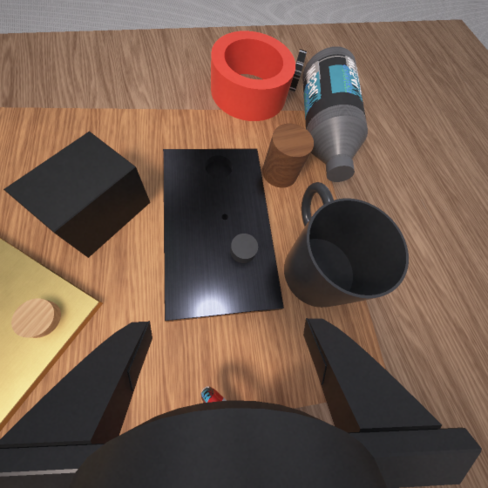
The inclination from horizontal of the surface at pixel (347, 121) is 34°.
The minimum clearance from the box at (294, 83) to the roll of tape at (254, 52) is 0.3 inches.
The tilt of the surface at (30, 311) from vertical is 90°.
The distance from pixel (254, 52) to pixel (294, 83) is 2.7 inches.
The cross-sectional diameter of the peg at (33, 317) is 1.2 inches.
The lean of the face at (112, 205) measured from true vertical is 0°.
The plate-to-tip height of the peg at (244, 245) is 0.6 inches.
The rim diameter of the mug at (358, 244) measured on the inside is 3.2 inches.
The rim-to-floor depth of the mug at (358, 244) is 3.0 inches.
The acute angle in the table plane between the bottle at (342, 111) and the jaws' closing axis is 86°.
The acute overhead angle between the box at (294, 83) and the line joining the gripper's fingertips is 74°.
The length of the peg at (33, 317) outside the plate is 0.4 inches.
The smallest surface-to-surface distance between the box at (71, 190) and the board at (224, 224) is 0.6 inches.
